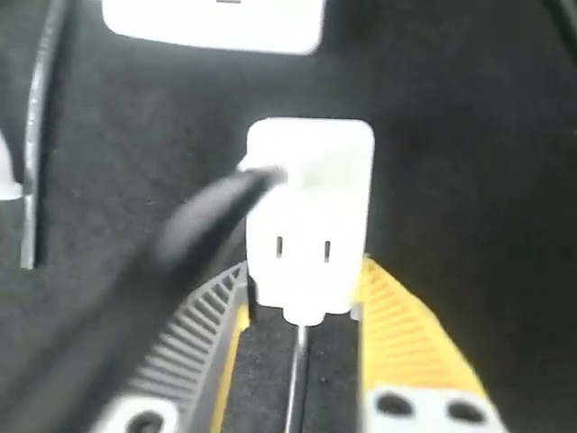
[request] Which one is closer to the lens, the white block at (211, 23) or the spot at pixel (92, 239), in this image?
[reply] The white block at (211, 23).
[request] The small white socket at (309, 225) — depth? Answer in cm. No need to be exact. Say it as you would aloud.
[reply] Eleven centimetres.
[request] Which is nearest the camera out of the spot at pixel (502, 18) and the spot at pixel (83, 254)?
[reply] The spot at pixel (502, 18).
